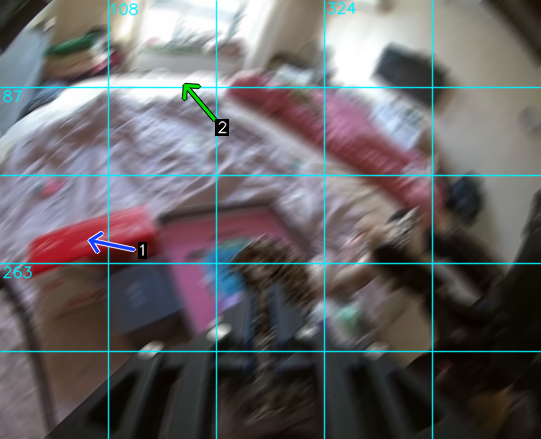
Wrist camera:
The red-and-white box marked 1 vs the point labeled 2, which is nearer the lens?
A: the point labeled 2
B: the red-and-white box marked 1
B
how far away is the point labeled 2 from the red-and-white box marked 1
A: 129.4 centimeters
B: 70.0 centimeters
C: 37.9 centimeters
A
